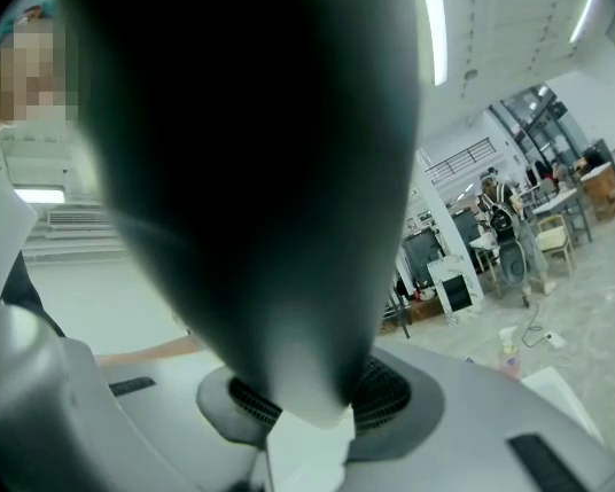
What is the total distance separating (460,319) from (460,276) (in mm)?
537

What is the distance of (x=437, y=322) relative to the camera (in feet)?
6.08

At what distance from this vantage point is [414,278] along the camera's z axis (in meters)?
2.58

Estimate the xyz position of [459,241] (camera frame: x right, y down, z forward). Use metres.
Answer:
(2.073, -0.076, 1.876)

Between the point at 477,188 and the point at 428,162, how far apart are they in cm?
273.2

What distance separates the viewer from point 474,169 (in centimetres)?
524.5

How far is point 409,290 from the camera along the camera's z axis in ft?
8.21

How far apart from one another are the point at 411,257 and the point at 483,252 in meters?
1.14

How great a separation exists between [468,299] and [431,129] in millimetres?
2608

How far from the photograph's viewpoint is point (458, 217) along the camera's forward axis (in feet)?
6.78

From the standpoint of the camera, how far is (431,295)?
7.041 ft

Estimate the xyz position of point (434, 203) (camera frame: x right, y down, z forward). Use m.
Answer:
(1.800, -0.624, 2.080)

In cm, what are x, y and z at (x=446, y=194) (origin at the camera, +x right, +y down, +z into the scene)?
(637.4, -244.9, 641.7)

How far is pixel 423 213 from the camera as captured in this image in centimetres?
677.1

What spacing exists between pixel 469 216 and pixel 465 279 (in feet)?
3.76

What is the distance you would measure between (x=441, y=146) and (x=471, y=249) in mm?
6776

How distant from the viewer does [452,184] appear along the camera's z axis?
608.8 centimetres

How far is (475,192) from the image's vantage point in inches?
235.74
